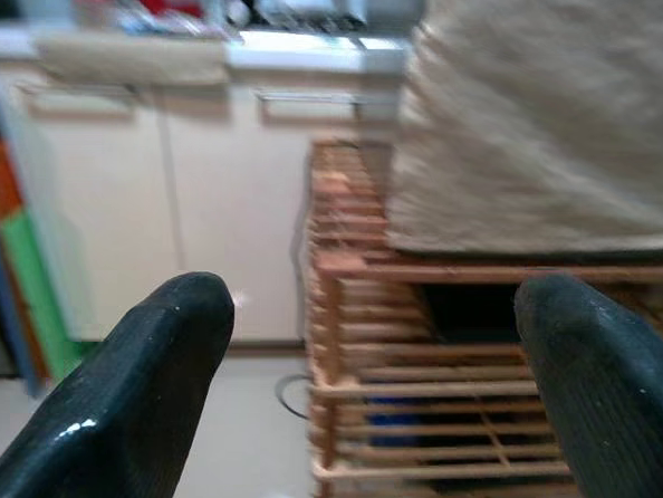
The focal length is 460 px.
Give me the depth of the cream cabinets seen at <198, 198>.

96.5 cm.

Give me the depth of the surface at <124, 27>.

88.8 cm.

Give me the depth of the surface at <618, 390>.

6.6 cm.

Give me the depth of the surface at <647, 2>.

37.7 cm.

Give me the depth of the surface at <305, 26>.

103.3 cm.

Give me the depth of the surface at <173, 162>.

92.6 cm.

